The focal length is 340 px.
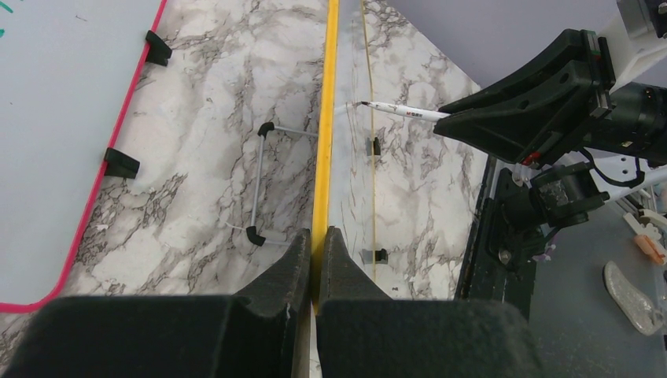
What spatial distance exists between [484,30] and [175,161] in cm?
63.9

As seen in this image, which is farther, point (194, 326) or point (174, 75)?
point (174, 75)

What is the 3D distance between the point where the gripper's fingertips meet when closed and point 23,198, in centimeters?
23.4

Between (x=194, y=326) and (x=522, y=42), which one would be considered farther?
(x=522, y=42)

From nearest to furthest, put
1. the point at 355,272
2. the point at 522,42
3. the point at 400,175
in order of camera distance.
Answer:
the point at 355,272, the point at 400,175, the point at 522,42

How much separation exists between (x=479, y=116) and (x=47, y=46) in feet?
1.15

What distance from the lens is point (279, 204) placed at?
402 millimetres

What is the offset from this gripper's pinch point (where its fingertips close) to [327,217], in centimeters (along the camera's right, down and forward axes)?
(0.3, -0.8, -0.3)

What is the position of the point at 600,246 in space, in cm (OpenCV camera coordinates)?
(55.8, 11.4, 71.3)

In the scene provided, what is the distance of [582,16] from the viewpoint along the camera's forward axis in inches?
23.54

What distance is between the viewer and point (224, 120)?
40.8 centimetres

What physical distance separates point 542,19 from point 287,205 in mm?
597

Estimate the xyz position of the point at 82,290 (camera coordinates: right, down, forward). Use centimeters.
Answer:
(-21.5, 8.2, 28.5)

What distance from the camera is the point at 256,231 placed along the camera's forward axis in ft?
1.24

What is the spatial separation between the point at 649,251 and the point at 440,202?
24.60 inches

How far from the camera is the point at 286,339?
4.8 cm

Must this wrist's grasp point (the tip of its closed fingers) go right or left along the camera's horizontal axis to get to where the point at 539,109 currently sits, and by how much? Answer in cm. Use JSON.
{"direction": "right", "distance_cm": 16.5}

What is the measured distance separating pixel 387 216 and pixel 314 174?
4.70 inches

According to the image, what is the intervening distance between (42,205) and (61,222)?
19mm

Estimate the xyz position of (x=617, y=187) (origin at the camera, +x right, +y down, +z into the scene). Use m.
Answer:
(0.380, -0.008, 0.456)

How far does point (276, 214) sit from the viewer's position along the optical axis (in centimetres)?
39.6

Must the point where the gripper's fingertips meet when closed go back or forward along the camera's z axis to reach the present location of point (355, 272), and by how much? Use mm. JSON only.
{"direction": "back", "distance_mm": 55}

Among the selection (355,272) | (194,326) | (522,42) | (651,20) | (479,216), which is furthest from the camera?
(522,42)

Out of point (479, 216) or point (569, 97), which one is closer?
point (569, 97)

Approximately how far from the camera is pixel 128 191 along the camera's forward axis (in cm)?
33.0

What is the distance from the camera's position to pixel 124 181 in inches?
13.04

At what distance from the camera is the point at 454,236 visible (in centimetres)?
52.4
